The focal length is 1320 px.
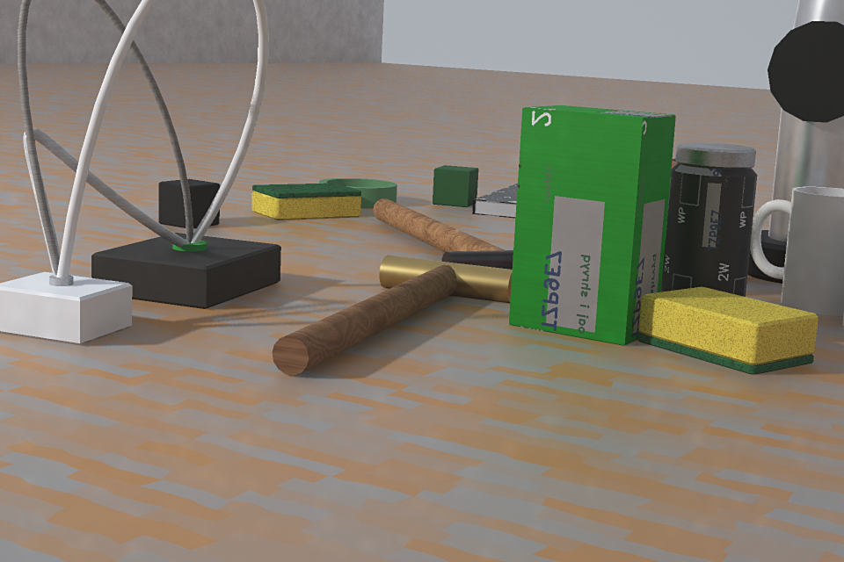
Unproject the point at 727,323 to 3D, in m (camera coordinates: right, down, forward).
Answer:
(0.204, 0.028, 0.881)

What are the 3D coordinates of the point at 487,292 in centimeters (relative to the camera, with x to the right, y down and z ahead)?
(5.2, 0.9, 105.1)

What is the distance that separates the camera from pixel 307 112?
299.6 cm

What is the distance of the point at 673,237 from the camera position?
3.337ft

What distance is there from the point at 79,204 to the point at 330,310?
0.210m

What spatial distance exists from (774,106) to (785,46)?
3220 millimetres

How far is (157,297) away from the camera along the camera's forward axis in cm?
99.3

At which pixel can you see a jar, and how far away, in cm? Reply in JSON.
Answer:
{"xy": [709, 218], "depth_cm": 99.5}

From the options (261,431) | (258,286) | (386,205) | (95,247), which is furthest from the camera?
(386,205)

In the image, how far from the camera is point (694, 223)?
100.0cm

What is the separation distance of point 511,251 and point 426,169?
0.844 m

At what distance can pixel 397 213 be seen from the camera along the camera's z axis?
1.372 m

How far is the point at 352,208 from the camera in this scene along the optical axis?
4.798ft

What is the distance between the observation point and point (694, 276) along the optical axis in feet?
3.302

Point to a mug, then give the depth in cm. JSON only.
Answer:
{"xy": [808, 249], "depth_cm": 106.8}

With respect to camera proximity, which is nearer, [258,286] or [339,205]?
[258,286]

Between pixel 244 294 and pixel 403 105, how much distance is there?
2.413 meters

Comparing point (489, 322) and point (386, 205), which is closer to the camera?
point (489, 322)

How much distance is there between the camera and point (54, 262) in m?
0.891
